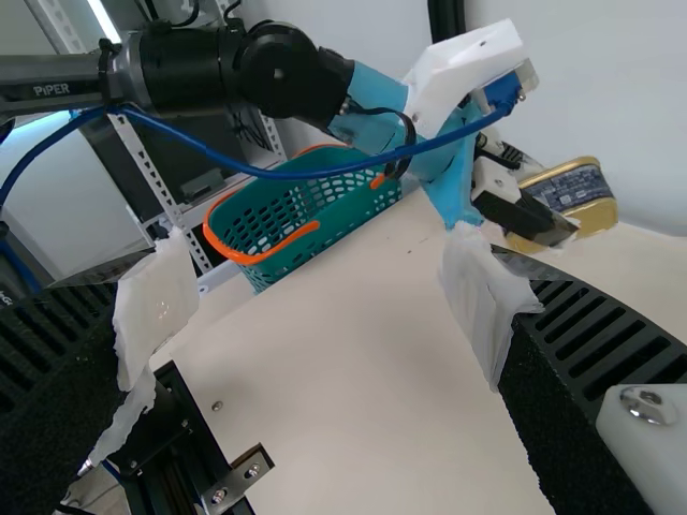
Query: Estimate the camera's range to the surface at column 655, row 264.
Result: 524 mm.
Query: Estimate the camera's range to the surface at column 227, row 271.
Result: 1069 mm.
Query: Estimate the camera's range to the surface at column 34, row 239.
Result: 2178 mm.
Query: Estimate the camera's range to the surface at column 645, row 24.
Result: 490 mm.
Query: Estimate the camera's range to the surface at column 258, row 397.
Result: 533 mm.
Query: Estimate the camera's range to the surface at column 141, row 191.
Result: 1190 mm.
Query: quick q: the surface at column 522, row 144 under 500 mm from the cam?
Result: No.
